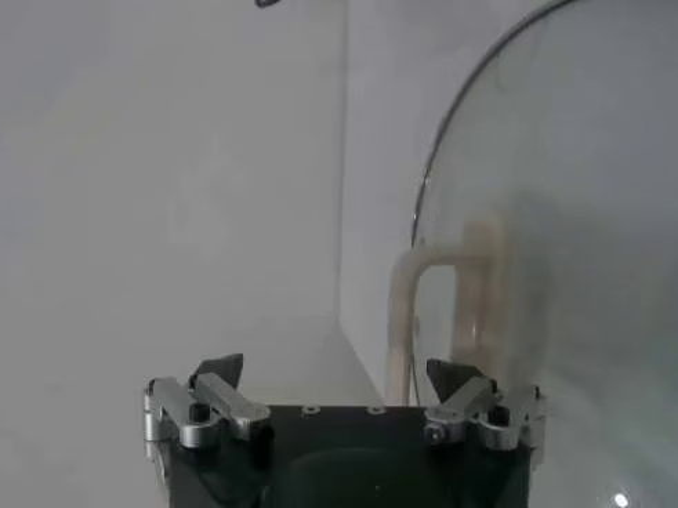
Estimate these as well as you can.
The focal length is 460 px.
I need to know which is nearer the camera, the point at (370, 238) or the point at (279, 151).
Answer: The point at (370, 238)
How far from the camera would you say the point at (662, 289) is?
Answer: 6.1 inches
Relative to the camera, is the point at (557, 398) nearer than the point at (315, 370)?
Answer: Yes
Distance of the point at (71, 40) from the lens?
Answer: 18.8 inches
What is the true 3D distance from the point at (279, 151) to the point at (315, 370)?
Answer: 12.4 inches
